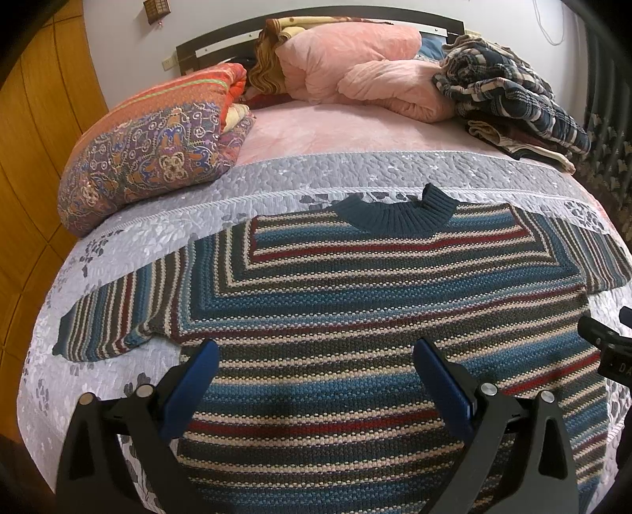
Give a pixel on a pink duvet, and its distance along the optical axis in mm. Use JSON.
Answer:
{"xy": [356, 75], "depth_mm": 599}

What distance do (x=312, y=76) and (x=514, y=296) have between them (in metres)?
0.888

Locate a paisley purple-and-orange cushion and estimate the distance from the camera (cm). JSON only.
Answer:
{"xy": [158, 158], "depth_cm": 37.4}

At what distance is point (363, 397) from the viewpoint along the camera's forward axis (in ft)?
0.597

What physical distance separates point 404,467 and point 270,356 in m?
0.158

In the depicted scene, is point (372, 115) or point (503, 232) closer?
point (503, 232)

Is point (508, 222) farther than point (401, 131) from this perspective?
No

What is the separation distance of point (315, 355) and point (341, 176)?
0.322 metres

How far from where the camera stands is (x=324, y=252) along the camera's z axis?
0.289m

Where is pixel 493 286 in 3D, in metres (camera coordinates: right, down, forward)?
(0.210, 0.020, 0.229)

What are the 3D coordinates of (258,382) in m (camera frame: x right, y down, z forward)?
(-0.052, 0.103, 0.200)

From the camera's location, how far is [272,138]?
1.937ft

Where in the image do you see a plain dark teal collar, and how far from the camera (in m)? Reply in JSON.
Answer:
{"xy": [395, 216], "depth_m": 0.316}

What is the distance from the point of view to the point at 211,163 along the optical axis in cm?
40.3

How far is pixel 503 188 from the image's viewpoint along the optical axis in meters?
0.352

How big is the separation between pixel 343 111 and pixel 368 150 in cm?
35.2

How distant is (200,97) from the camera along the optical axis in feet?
1.225

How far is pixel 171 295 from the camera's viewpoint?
267 mm

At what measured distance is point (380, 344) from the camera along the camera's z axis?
21.0 cm

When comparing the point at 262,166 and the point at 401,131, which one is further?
the point at 401,131

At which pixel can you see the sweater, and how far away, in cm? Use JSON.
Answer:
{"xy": [375, 301], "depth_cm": 24.3}
